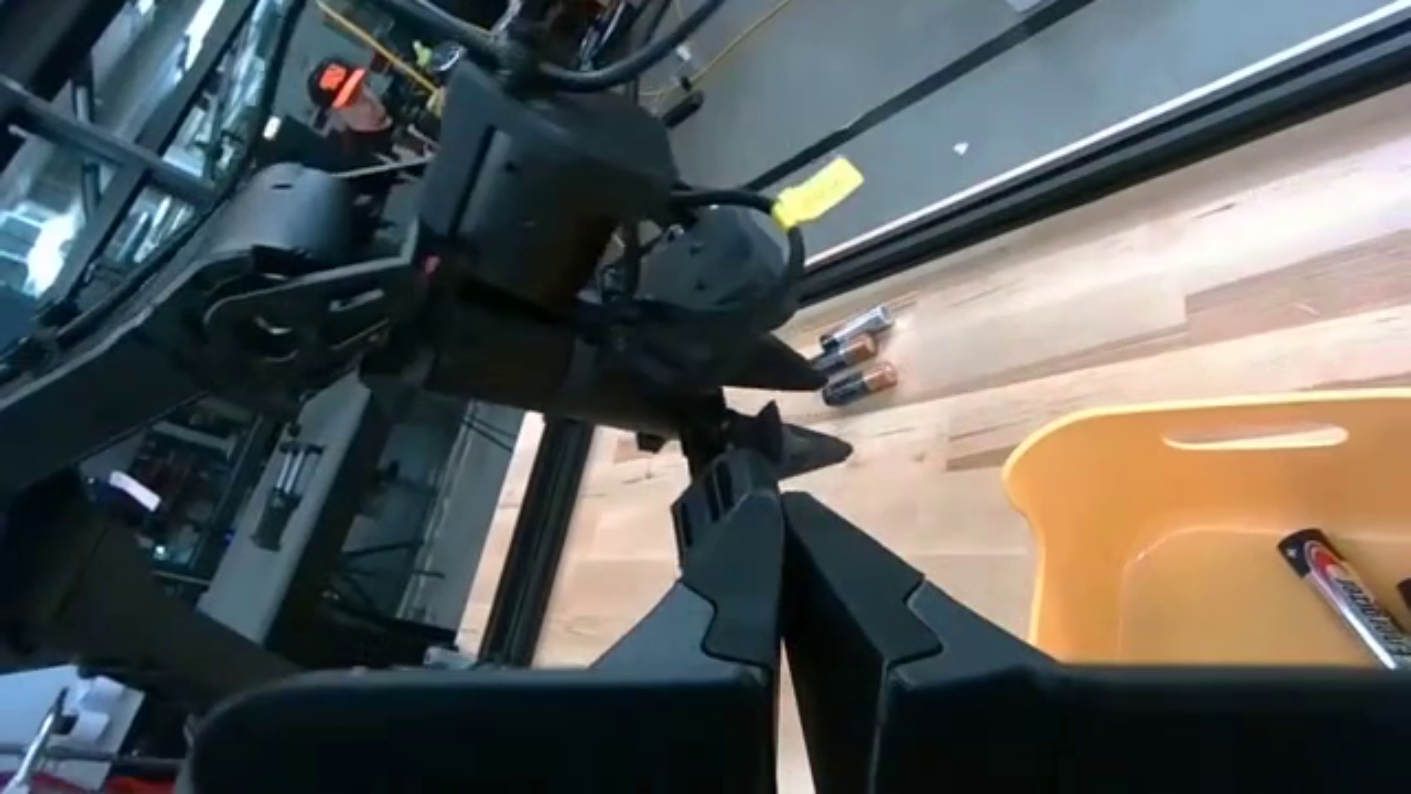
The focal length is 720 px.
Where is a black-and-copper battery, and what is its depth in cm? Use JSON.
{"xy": [869, 382], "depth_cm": 43.4}
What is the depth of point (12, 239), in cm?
280.0
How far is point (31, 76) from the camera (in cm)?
269.2
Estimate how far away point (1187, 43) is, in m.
1.376
